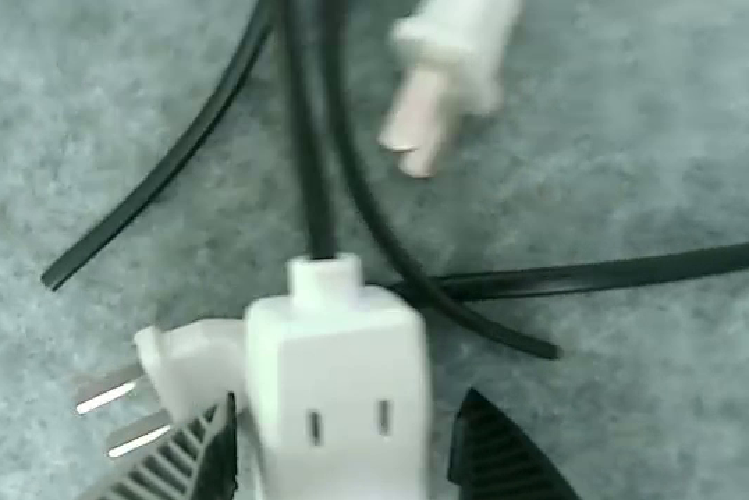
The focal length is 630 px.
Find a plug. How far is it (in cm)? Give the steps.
Location: (338, 378)
Edge pixels: (255, 423), (429, 410)
Size in pixels = sqrt((429 - 255)**2 + (423 - 410)**2) = 174 px
True size ~ 2.9 cm
Depth = focal length * true size / size in pixels = 630 * 2.9 / 174 = 10.5 cm
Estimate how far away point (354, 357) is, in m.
0.100
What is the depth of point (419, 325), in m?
0.103
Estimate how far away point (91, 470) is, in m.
0.136
